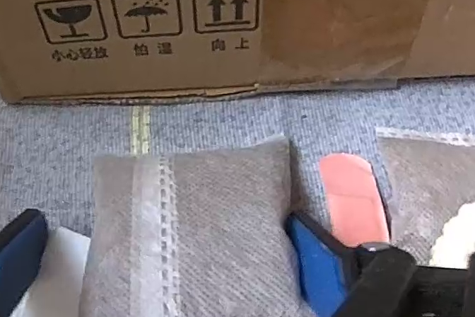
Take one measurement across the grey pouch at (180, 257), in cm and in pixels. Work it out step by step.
Actual size ≈ 5.4 cm
Opposite edges: (86, 267), (290, 246)
Apparent size = √((290 - 86)² + (267 - 246)²) = 205 px
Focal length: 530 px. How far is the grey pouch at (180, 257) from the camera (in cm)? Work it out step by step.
Depth = focal length × actual size / apparent size = 530 × 5.4 / 205 = 14.0 cm
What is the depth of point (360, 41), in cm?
16.8
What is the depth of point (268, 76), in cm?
18.3
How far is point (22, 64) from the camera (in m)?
0.177
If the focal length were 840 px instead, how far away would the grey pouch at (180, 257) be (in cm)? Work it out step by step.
Depth = focal length × actual size / apparent size = 840 × 5.4 / 205 = 22.1 cm
